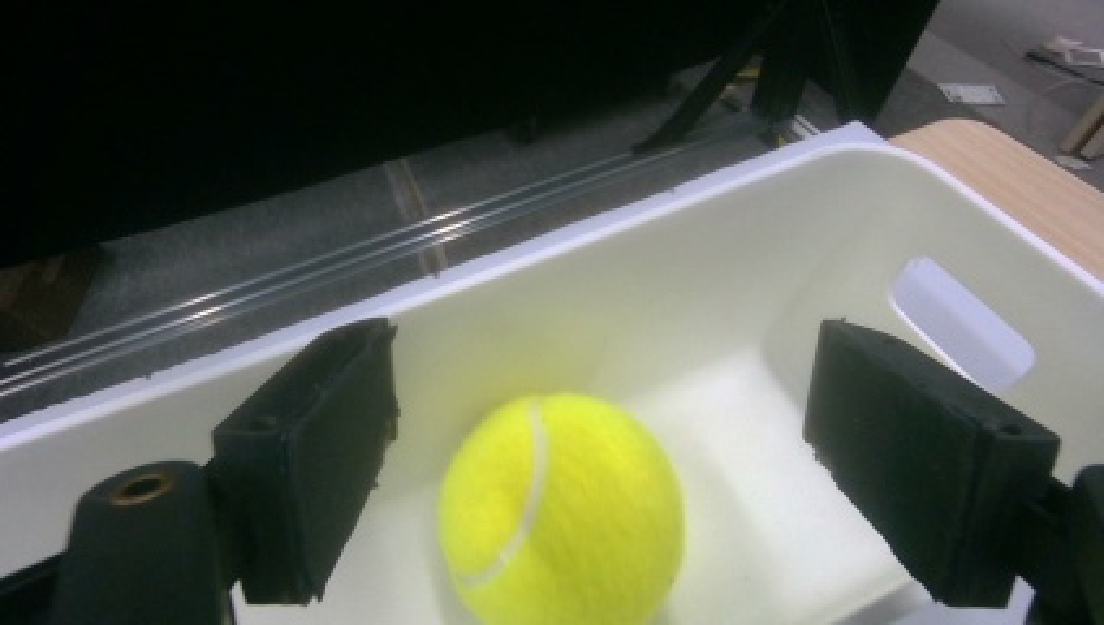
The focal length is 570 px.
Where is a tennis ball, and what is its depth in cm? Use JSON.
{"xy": [561, 509], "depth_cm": 13.4}
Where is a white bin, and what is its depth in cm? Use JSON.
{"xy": [782, 246], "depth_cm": 17.6}
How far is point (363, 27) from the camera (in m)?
0.927
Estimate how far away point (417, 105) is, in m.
1.088
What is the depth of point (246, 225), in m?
1.223
